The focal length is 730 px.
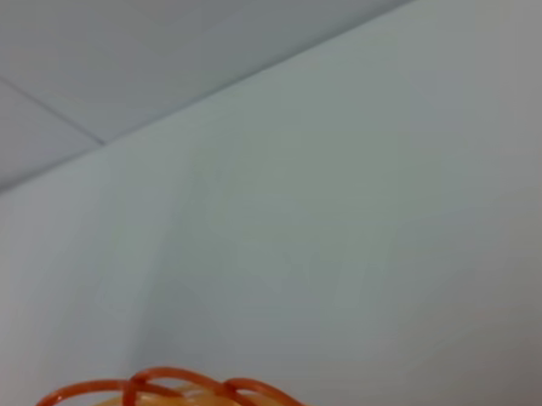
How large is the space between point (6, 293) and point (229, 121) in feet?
0.903

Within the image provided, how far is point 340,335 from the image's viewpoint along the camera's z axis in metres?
0.336

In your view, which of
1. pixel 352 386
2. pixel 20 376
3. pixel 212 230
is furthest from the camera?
pixel 20 376

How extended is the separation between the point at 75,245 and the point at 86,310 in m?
0.076

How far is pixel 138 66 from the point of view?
50.2cm

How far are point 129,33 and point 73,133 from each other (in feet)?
0.536

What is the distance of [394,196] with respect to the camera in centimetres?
35.2

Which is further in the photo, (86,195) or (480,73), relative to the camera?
(86,195)

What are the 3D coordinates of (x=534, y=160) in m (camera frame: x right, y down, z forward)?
(0.108, -0.017, 0.306)

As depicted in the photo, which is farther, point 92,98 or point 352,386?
point 92,98

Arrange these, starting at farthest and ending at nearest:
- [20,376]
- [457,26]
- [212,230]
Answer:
[20,376]
[212,230]
[457,26]

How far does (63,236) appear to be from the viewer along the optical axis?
596mm

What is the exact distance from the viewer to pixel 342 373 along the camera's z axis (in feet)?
1.067

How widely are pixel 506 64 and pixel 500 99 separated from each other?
19 mm

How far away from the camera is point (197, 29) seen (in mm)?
455

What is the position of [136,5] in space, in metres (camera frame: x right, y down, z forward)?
(-0.082, -0.120, 0.446)

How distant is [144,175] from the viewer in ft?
1.779

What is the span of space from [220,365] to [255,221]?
85mm

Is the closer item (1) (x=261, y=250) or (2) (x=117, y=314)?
(1) (x=261, y=250)

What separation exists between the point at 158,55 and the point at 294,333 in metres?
0.224

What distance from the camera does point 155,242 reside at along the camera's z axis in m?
0.488

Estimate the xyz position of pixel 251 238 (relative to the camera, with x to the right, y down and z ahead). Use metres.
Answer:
(-0.011, 0.020, 0.417)

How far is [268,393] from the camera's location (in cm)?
34.7
